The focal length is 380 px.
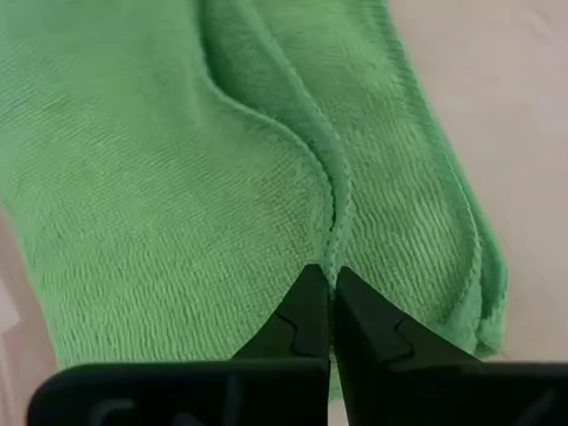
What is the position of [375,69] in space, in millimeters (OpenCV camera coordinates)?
(33, -51, 135)

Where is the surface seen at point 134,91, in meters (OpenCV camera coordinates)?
(-0.061, -0.049, 0.158)

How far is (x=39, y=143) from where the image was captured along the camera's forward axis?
0.163m

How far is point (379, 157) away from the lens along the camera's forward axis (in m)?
0.131

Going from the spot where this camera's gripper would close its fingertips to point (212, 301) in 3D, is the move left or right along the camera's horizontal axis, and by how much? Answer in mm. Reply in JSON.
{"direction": "left", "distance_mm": 40}

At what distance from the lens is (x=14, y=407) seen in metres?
0.167

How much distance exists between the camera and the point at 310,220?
0.131 meters

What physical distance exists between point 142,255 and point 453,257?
0.110 meters

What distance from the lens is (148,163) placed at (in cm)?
15.3

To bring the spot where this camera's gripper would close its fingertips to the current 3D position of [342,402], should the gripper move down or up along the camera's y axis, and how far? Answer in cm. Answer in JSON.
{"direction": "down", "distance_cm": 4.7}

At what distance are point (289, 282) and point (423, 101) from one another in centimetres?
7.8

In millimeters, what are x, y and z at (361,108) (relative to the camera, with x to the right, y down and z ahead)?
(27, -37, 134)

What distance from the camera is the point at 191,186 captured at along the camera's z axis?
0.147 metres

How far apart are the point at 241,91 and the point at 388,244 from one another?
0.255 feet

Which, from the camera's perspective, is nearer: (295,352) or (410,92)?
(295,352)

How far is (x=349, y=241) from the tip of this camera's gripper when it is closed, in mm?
23

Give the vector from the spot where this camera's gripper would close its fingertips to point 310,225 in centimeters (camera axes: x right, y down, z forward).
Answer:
(-0.6, -1.5, 2.2)

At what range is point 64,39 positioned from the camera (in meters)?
0.167

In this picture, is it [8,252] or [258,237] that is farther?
[8,252]

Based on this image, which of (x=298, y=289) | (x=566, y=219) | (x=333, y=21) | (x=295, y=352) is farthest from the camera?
(x=333, y=21)

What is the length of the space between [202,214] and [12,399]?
0.120 meters

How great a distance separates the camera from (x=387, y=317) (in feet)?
0.240

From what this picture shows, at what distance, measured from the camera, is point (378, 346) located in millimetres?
64

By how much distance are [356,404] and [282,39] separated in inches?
4.86

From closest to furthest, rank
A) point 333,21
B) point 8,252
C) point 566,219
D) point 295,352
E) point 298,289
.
point 295,352
point 298,289
point 566,219
point 333,21
point 8,252

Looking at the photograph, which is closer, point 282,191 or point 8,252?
point 282,191

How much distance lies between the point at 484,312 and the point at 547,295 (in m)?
0.020
